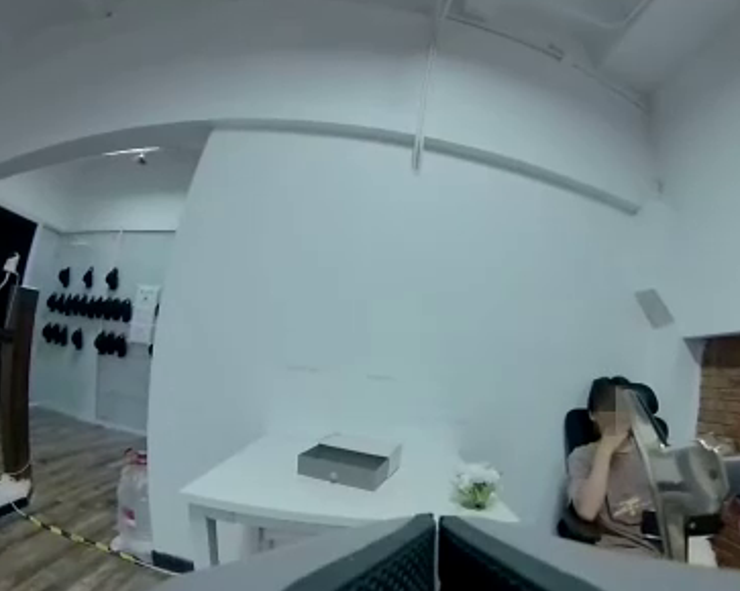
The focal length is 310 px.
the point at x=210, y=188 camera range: 1.46m.
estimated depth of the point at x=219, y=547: 1.10m.
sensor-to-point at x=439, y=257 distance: 1.33m.
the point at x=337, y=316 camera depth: 1.29m.
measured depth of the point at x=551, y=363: 1.21m.
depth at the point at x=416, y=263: 1.33m.
